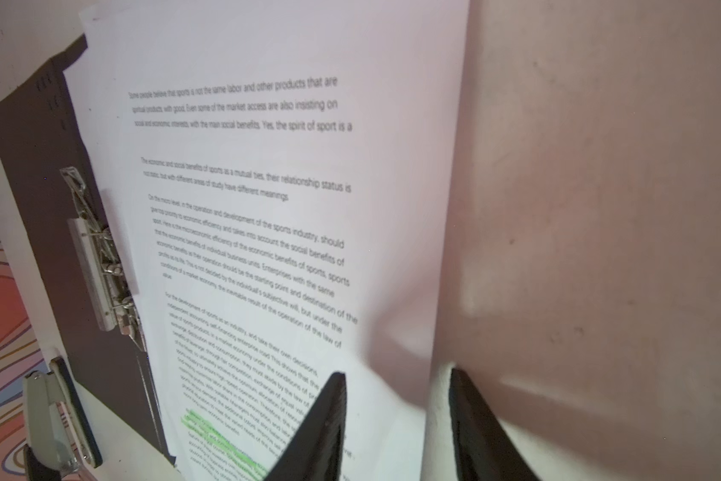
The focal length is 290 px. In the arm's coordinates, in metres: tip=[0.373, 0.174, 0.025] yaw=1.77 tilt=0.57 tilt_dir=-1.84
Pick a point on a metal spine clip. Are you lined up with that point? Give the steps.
Metal spine clip: pixel (112, 300)
Going straight down, the gripper lands at: (408, 366)
Offset right in the picture ≈ -0.215 m
Offset up in the picture ≈ -0.021 m (measured in the arm's xy plane; from this camera angle, the point appears above the landing spot)
Picture right, in the arm's axes = (cos(yaw), sin(yaw)) = (cos(1.77), sin(1.77)) = (-0.198, 0.980)
Picture up, in the arm's axes = (-sin(yaw), cos(yaw)) = (-0.980, -0.198)
Move = offset right * picture right + offset up * picture up = -0.215 * (-0.198, 0.980) + (-0.021) * (-0.980, -0.198) = (0.063, -0.207) m
Goal = tip + move = (0.373, 0.174) + (0.063, -0.207) = (0.436, -0.033) m
Distance to move = sqrt(0.063^2 + (-0.207)^2) = 0.216 m
Lined up (within 0.02 m)? 0.216 >= 0.02, so no
